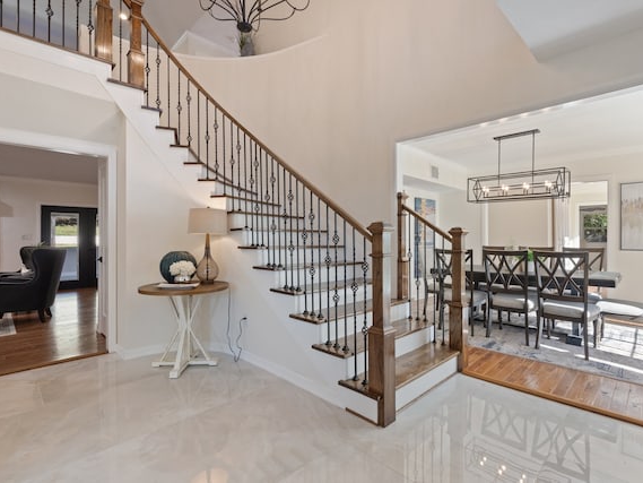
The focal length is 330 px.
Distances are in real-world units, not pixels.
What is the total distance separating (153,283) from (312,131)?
265 cm

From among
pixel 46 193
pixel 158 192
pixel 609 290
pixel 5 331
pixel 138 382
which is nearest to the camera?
pixel 138 382

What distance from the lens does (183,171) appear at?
11.7 ft

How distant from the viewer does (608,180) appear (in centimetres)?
526

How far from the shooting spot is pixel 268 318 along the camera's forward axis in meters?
2.97

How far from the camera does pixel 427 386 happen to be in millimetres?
2598

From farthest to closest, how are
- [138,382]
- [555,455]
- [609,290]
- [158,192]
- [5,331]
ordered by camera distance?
[609,290]
[5,331]
[158,192]
[138,382]
[555,455]

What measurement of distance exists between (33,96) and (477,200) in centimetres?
576

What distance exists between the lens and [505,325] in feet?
14.5

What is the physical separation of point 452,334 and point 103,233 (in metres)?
3.78

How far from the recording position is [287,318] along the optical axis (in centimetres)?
278

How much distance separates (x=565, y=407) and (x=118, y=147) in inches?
177

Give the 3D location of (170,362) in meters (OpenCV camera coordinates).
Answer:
(-1.43, 1.14, 3.15)

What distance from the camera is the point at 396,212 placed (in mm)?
3619

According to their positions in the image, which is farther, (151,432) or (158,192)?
(158,192)

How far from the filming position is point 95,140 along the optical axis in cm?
328

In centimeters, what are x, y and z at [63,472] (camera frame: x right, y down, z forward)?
(-132, 118, 171)

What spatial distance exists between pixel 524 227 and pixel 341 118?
4.87m

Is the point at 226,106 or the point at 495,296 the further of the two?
the point at 226,106

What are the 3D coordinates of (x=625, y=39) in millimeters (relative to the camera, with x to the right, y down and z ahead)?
(2168, -1442, 2367)

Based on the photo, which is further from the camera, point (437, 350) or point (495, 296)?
point (495, 296)

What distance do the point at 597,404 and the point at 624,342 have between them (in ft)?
6.39

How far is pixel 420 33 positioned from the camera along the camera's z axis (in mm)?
3434
